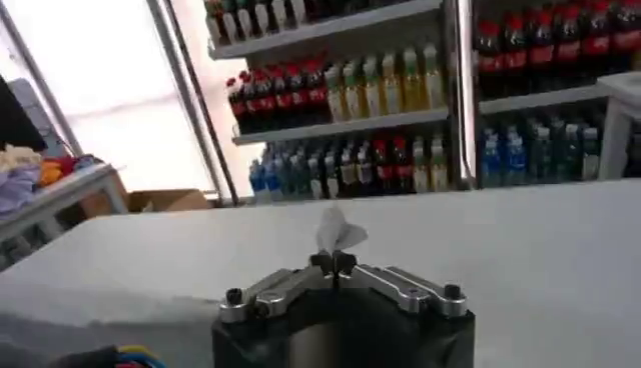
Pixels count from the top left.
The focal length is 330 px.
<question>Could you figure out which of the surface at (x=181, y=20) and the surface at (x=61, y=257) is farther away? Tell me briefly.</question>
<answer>The surface at (x=181, y=20).</answer>
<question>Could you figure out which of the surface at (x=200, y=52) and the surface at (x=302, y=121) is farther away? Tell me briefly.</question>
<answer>The surface at (x=200, y=52).</answer>
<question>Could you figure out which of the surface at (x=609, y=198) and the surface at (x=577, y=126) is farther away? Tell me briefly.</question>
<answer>The surface at (x=577, y=126).</answer>
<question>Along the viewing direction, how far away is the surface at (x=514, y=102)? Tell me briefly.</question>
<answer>Roughly 107.4 cm.</answer>
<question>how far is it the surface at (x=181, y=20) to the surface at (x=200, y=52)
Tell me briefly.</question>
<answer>The distance is about 20.0 cm.</answer>
